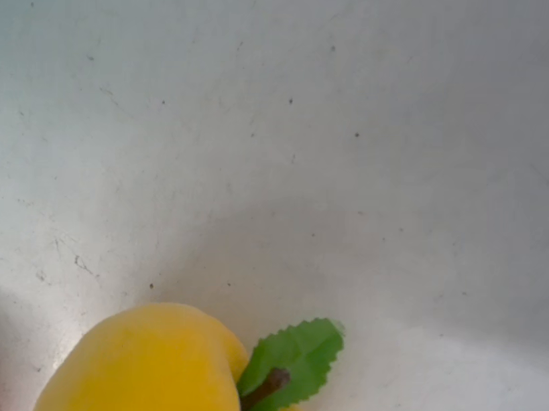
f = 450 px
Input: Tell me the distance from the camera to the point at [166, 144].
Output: 138 millimeters.
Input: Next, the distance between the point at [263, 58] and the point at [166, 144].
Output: 36 millimeters.
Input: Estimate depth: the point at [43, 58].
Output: 138 millimeters.
